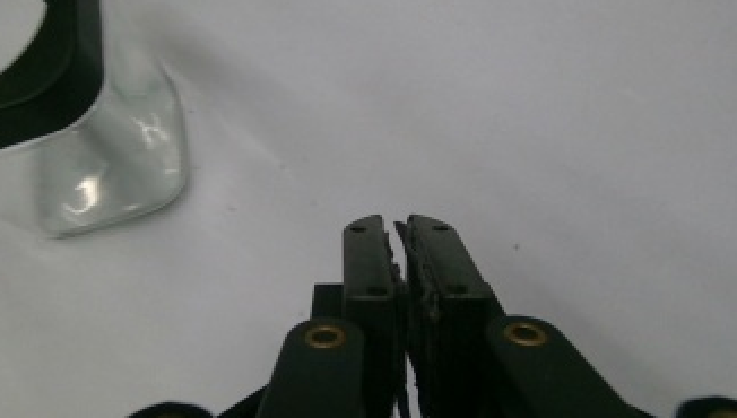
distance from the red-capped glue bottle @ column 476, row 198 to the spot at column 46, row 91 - Not in this picture.
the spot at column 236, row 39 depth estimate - 23.5 cm.
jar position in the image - column 32, row 109
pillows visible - No.
